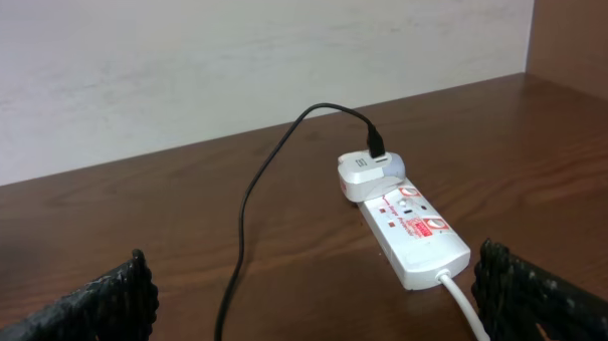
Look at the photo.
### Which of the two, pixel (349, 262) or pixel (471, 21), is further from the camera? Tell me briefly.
That would be pixel (471, 21).

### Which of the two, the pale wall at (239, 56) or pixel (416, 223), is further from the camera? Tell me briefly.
That would be the pale wall at (239, 56).

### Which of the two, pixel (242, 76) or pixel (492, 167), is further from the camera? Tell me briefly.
That would be pixel (242, 76).

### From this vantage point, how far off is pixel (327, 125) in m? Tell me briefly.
It's about 0.591 m away.

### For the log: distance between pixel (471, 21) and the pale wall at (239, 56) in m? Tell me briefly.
I'd say 0.429 m.

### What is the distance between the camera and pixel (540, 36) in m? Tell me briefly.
Close to 0.591 m.

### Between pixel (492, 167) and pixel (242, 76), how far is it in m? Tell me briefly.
Roughly 0.415 m in a straight line.

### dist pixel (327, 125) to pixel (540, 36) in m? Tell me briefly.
It comes to 0.430 m.

